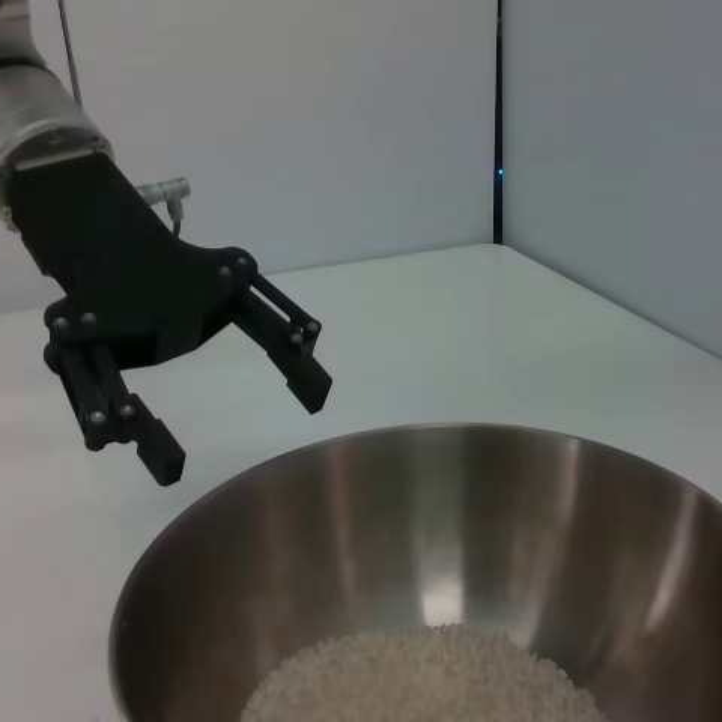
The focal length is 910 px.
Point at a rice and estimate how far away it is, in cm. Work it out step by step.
Location: (424, 679)
Opposite edges: (273, 672), (564, 672)
Apparent size = 564 - 273 = 291 px
Physical size ≈ 12.1 cm
Depth = focal length · physical size / apparent size = 910 · 12.1 / 291 = 37.8 cm
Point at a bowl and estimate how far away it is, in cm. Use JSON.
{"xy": [530, 513], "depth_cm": 40.4}
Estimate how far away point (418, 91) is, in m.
0.89
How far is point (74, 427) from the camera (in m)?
0.61
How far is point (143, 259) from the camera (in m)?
0.37
